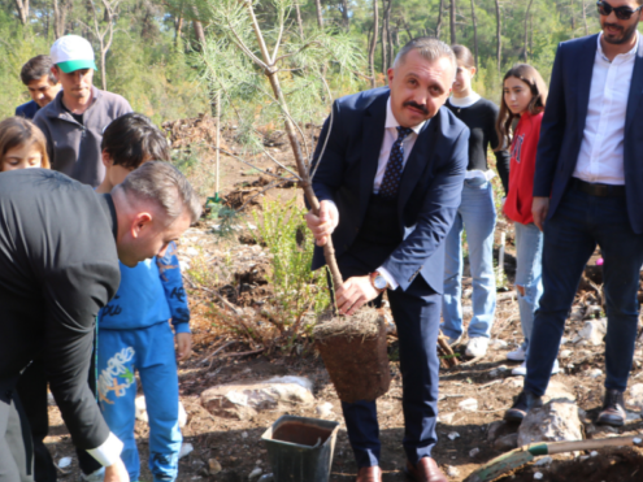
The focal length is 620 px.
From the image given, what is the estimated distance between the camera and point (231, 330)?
401 cm

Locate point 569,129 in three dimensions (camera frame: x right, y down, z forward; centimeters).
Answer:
(108, -49, 258)

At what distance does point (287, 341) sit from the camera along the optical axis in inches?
153

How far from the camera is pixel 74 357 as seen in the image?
160 cm

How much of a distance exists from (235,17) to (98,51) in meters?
27.2

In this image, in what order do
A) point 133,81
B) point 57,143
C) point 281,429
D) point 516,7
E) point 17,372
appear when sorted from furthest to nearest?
point 516,7
point 133,81
point 57,143
point 281,429
point 17,372

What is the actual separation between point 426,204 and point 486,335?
5.51ft

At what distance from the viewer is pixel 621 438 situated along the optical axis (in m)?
2.29

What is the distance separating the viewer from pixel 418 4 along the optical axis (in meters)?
40.1

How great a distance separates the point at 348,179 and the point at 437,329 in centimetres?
70

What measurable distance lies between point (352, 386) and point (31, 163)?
1.47m

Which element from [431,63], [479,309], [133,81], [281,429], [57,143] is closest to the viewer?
[431,63]

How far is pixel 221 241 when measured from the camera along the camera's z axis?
547 centimetres

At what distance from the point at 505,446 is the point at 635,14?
194cm

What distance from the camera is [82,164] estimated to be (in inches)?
126

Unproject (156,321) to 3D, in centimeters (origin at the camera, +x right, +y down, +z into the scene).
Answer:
(-59, 29, 233)

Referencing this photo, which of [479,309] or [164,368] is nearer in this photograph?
[164,368]

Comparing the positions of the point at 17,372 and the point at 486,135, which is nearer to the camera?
the point at 17,372

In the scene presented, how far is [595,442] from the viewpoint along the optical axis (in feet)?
7.51

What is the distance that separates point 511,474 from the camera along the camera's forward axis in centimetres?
237

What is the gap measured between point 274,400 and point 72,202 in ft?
6.69

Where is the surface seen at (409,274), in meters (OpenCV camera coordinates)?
(0.33, 0.13, 2.29)

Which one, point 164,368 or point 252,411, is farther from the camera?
point 252,411
